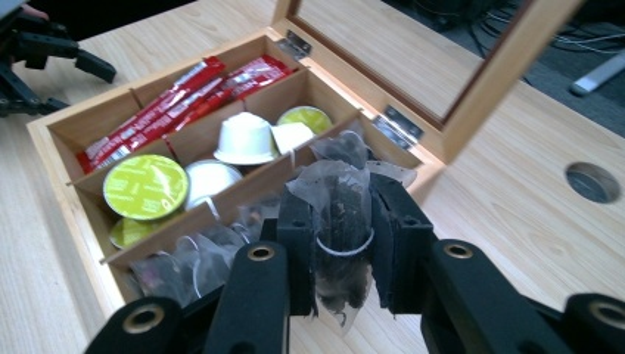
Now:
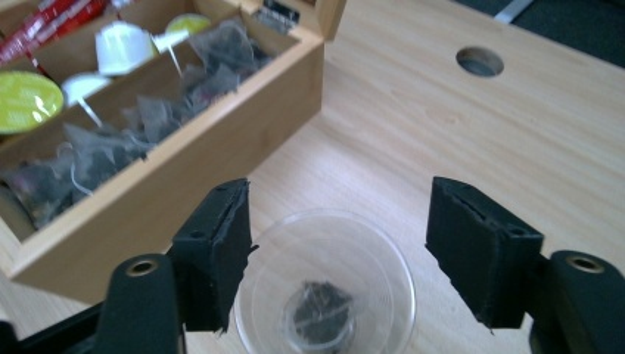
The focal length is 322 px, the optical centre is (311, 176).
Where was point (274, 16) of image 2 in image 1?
[394, 127]
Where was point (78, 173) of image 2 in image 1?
[199, 276]
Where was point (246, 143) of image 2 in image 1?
hidden
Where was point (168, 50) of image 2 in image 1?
[290, 153]
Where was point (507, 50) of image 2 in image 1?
[622, 172]
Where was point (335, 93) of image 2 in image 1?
[432, 196]
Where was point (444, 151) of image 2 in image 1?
[548, 287]
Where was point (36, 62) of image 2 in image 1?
[166, 139]
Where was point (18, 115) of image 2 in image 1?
[150, 202]
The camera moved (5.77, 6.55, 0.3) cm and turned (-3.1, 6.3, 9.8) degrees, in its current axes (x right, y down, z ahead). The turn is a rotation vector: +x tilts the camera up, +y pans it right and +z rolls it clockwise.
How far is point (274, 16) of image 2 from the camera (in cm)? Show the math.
In image 1: (394, 127)
Lens distortion: small
Corrected for the turn = (394, 127) rotated by (3.1, -6.3, -9.8) degrees = (347, 100)
Shift in y = 100 − 16 = 84 px
Pixels from centre = 100 − 176 = -76 px
Depth = (focal length × move down − pixels from centre × move ahead) ÷ shift = (322 × 6.55 − (-76) × 0.3) ÷ 84 = (2109.1 − (-22.8)) ÷ 84 = 2131.9 ÷ 84 = 25.4 cm
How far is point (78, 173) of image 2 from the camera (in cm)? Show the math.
In image 1: (199, 276)
Lens distortion: small
Corrected for the turn = (199, 276) rotated by (3.1, -6.3, -9.8) degrees = (178, 282)
Shift in y = 282 − 173 = 109 px
Pixels from centre = 282 − 176 = 106 px
Depth = (focal length × move down − pixels from centre × move ahead) ÷ shift = (322 × 6.55 − 106 × 0.3) ÷ 109 = (2109.1 − 31.8) ÷ 109 = 2077.3 ÷ 109 = 19.1 cm
